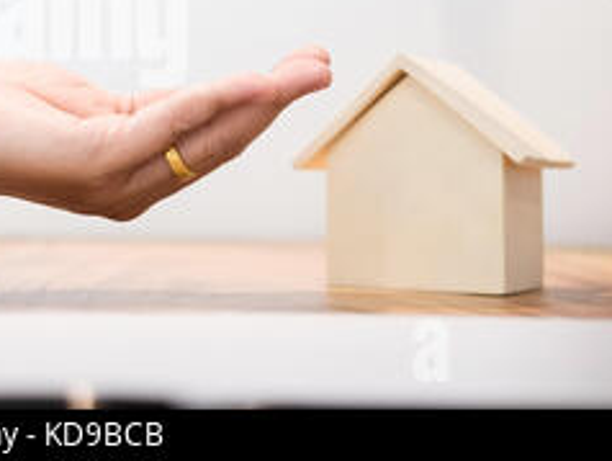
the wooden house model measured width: 3.8 inches
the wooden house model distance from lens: 27.7 inches
